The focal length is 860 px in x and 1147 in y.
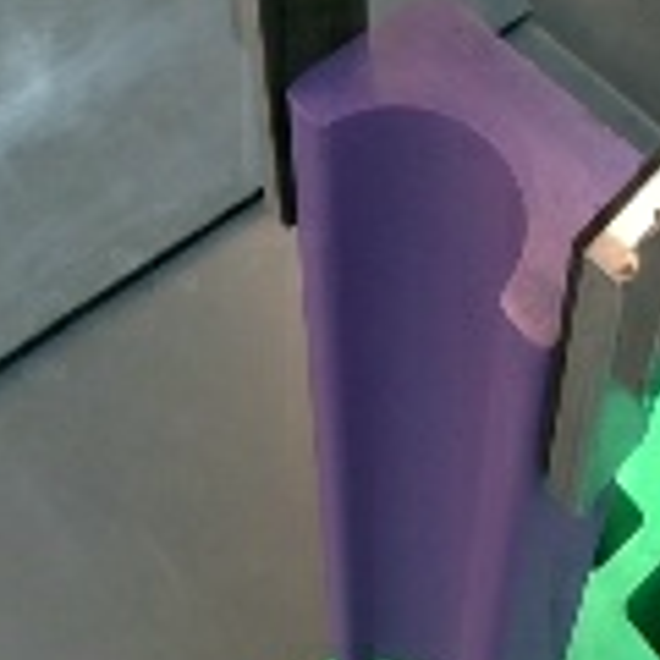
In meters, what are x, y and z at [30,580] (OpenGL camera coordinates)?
(-0.122, -0.077, -0.354)

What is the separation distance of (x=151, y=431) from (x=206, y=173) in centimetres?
11.4

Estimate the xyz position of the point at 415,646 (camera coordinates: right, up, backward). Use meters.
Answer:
(0.023, -0.064, -0.226)

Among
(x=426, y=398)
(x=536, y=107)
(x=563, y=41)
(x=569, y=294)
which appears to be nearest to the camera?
(x=569, y=294)

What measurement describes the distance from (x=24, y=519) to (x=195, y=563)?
77 mm

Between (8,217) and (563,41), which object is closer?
(8,217)

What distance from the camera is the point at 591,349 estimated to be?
109 millimetres

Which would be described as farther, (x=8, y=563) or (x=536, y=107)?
(x=8, y=563)

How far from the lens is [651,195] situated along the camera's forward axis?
0.10m

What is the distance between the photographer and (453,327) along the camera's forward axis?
16.0 centimetres

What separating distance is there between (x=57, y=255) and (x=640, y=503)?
0.28 meters

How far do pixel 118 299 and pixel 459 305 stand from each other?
0.31 m

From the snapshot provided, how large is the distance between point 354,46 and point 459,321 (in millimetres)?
40

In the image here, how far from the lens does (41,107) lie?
42.8 centimetres

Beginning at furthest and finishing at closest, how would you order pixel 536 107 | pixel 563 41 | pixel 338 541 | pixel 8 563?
pixel 563 41
pixel 8 563
pixel 338 541
pixel 536 107

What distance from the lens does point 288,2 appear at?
0.14 metres

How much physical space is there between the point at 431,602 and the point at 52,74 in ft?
1.00

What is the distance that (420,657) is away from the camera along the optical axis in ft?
0.75

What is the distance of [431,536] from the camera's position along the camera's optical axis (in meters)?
0.20

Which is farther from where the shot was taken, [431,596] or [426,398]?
[431,596]

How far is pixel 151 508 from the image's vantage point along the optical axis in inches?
14.46

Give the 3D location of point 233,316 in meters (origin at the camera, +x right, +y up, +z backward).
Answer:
(-0.045, 0.004, -0.421)

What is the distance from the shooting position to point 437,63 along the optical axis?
14.6 cm
